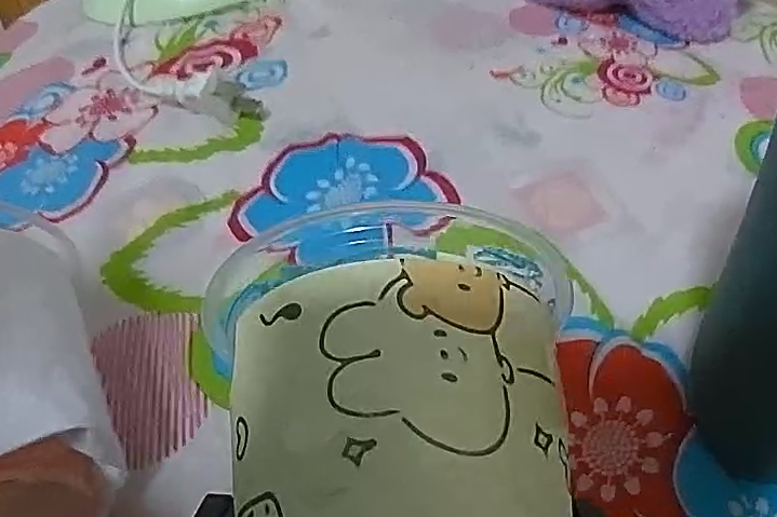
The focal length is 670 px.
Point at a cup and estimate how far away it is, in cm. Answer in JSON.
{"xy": [383, 339], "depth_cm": 9.9}
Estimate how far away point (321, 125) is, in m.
0.26
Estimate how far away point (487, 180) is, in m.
0.23
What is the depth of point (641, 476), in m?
0.16
